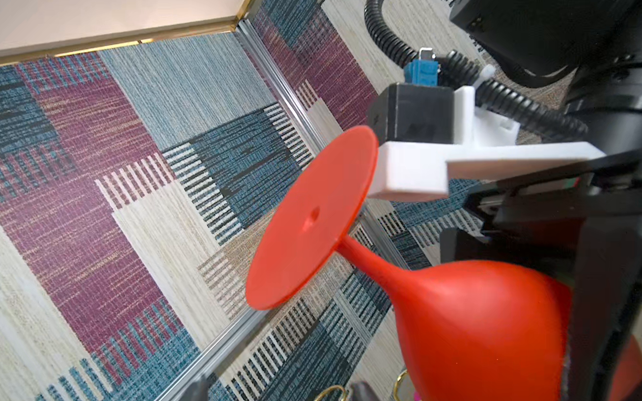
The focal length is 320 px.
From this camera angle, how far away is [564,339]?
0.433 feet

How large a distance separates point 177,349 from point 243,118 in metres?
0.51

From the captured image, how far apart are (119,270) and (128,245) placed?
0.04 metres

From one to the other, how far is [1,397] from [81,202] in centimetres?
26.5

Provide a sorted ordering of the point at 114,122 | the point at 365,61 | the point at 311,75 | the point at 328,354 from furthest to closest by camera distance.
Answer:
1. the point at 311,75
2. the point at 365,61
3. the point at 328,354
4. the point at 114,122

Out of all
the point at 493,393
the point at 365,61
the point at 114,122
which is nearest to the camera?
the point at 493,393

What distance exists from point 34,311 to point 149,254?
0.571 ft

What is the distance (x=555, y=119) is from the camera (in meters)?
0.15

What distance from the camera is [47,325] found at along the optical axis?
40.4 cm

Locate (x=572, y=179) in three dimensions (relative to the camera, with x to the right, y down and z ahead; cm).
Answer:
(10.2, -0.8, 15.0)

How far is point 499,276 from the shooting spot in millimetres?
139

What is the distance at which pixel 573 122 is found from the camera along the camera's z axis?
15.5 cm

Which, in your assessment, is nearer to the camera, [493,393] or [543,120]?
[493,393]

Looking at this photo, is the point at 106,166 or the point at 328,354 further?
the point at 328,354

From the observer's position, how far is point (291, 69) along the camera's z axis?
88.8cm

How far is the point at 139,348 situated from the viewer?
47.6 centimetres

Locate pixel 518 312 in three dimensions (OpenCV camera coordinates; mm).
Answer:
(72, 40, 131)

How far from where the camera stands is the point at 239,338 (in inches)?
21.37

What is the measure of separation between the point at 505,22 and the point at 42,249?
22.78 inches

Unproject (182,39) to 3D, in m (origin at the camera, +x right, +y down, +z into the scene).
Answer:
(-0.332, -0.355, 0.742)

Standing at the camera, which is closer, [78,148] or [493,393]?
[493,393]

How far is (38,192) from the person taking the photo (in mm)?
444

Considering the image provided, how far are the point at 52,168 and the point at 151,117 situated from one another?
20.5 centimetres
